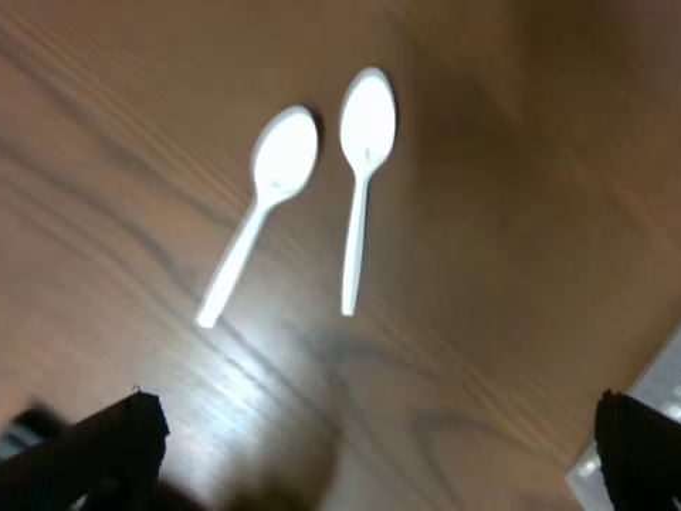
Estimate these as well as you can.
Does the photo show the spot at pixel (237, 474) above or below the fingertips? Below.
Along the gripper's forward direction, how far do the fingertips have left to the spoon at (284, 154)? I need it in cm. Approx. 24.6 cm.
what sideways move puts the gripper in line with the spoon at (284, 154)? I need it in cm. Left by 6.3 cm.
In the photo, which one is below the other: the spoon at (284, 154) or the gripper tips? The gripper tips.
